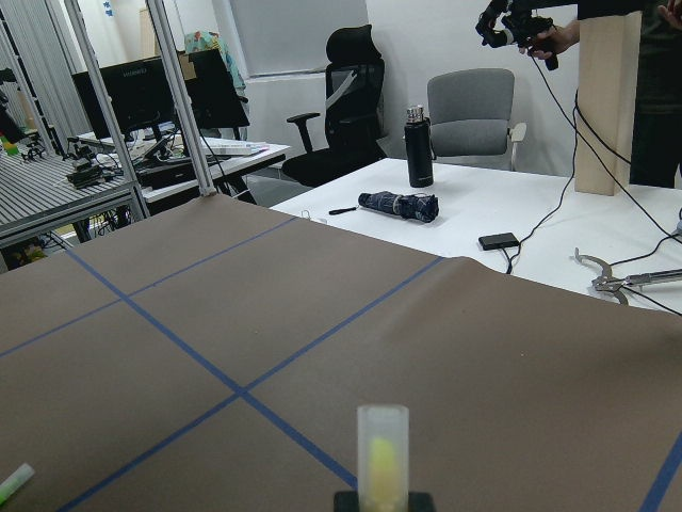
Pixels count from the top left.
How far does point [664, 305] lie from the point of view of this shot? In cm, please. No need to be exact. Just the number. 77
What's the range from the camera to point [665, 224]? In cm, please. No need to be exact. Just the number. 100
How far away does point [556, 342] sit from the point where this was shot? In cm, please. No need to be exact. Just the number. 58
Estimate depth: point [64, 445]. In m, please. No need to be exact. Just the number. 0.56
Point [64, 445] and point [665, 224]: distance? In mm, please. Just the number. 1111
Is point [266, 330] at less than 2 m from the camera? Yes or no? Yes
